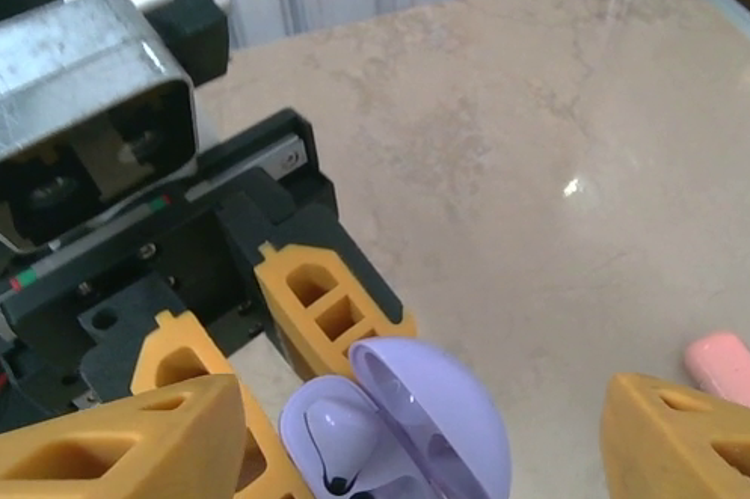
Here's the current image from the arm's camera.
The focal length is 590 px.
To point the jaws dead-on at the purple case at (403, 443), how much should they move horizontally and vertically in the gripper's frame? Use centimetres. left 0.6 / down 3.1
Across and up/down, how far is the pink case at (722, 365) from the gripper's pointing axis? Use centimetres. right 20.5 / down 21.5
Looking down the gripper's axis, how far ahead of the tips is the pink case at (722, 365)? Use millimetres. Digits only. 244
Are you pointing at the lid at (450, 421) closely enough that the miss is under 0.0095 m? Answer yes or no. no
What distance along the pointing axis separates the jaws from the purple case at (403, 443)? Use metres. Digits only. 0.021
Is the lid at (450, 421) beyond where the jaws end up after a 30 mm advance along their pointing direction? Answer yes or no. no
